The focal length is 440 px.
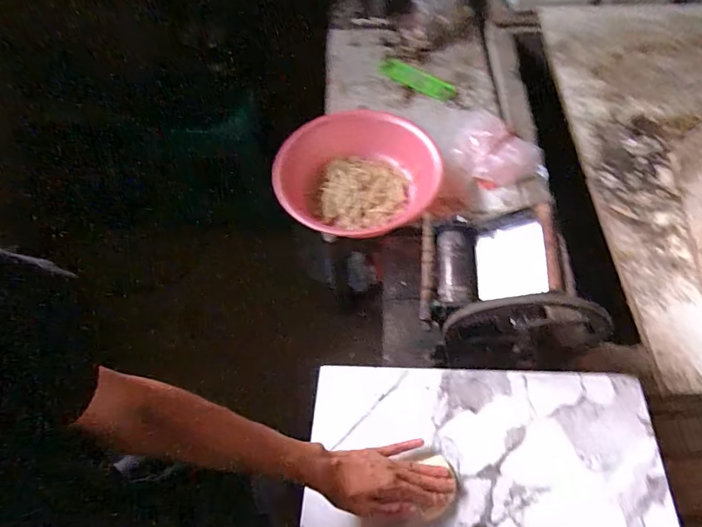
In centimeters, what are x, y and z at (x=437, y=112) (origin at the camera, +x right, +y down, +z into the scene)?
(28.1, -48.5, 138.7)

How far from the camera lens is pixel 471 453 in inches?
24.19

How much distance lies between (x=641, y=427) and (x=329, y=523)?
46.6cm

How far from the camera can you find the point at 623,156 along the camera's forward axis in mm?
1188

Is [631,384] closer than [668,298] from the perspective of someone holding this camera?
Yes

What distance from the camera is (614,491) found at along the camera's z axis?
0.566 m

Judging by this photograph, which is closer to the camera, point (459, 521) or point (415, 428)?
point (459, 521)

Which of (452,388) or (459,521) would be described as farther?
(452,388)

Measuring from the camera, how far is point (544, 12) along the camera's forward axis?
1.694 m

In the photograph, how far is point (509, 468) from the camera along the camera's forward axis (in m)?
0.596

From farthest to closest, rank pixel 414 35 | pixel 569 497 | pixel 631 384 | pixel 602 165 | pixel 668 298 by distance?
pixel 414 35 > pixel 602 165 > pixel 668 298 > pixel 631 384 > pixel 569 497

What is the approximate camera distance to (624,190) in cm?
112.7

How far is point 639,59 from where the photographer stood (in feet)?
4.771

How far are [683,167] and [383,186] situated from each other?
2.718 ft

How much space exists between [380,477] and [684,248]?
3.097 feet

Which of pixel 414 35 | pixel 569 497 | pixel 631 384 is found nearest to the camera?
pixel 569 497

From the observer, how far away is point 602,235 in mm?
1073

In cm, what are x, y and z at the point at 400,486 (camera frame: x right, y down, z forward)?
(6.4, 28.1, 55.1)

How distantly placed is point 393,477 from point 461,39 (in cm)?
160.0

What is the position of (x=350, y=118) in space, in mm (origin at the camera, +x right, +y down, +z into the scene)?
(3, -402, 1227)

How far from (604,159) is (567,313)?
767 mm

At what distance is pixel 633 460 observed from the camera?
58.4 centimetres

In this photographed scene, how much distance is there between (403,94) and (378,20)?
0.423 metres
